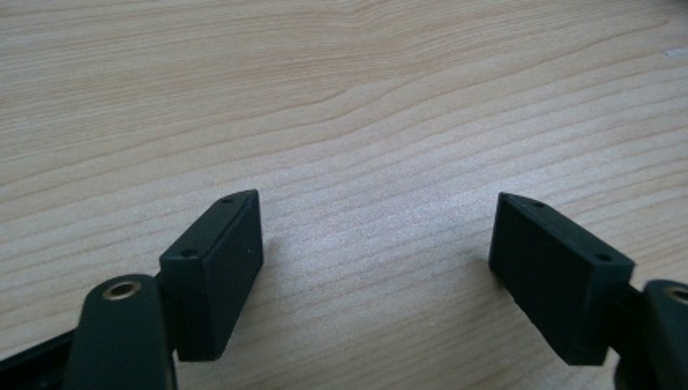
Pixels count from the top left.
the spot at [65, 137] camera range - 13 centimetres
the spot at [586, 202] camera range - 12 centimetres
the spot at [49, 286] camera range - 11 centimetres
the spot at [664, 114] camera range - 14 centimetres
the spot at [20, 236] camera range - 11 centimetres
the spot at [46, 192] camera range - 12 centimetres
